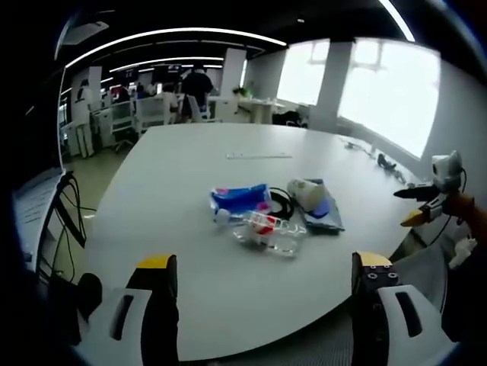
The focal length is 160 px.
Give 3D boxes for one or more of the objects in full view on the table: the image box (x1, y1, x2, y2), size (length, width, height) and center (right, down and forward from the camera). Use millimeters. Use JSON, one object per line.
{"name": "clear plastic bottle", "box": [215, 210, 307, 256], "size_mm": [173, 54, 56], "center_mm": [28, 90, 304]}

